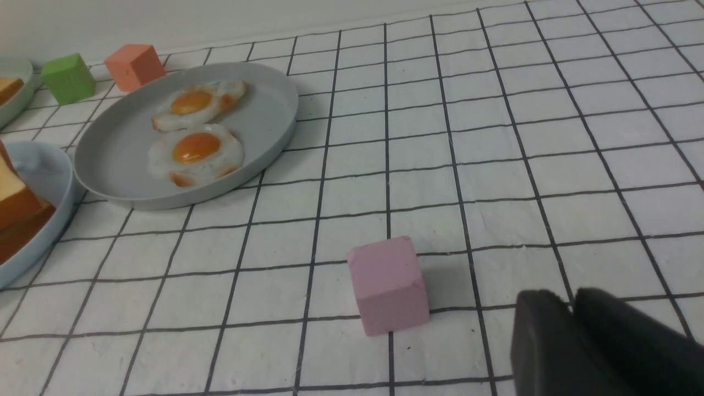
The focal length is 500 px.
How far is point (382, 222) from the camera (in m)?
0.326
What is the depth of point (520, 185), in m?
0.329
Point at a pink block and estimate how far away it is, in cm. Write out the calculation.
Location: (388, 283)
Opposite edges: (378, 242), (400, 330)
Span in the image = √((400 − 378)² + (330 − 242)²) = 91 px
True span ≈ 4.8 cm
Depth = focal length × true span ÷ span in the image = 500 × 4.8 ÷ 91 = 26.4 cm
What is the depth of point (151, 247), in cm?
34.4
